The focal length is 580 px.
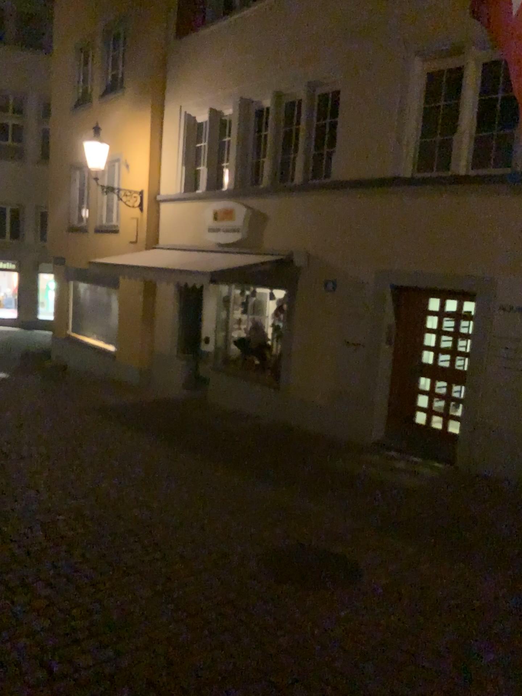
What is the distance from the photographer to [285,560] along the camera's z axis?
4027mm

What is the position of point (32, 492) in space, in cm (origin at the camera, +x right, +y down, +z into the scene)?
(-194, 130, 499)

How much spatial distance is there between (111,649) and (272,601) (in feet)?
3.28

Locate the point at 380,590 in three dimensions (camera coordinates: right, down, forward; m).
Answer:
(0.76, 1.58, 3.69)

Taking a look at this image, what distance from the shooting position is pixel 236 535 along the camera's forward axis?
439 centimetres

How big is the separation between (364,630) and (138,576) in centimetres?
139

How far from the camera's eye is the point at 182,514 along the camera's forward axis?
15.6ft

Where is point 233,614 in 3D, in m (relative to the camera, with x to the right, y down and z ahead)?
(-0.15, 1.53, 3.25)

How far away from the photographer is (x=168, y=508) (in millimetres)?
4852

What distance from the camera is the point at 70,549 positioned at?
12.9ft

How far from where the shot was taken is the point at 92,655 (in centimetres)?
278

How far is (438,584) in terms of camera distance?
12.6 feet

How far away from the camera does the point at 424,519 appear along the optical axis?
4996 mm

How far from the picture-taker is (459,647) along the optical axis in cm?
312
